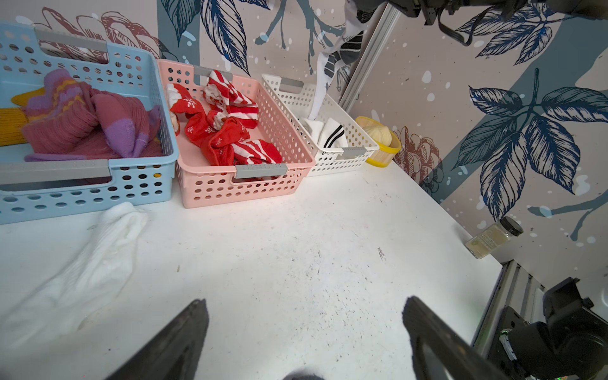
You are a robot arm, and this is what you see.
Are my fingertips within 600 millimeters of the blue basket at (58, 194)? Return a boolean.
true

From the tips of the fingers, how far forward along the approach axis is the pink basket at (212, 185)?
Roughly 200 millimeters ahead of the tips.

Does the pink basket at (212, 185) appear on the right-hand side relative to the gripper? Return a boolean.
false

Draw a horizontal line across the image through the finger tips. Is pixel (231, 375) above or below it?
In the image, pixel (231, 375) is below the finger tips.

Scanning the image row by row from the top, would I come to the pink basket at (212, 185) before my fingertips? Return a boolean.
True.

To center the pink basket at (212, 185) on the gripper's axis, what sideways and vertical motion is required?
The alignment correction needed for the pink basket at (212, 185) in the tool frame is 124 millimeters to the left and 44 millimeters down.

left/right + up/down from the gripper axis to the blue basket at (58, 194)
Go 255 millimeters to the left and 20 millimeters down.

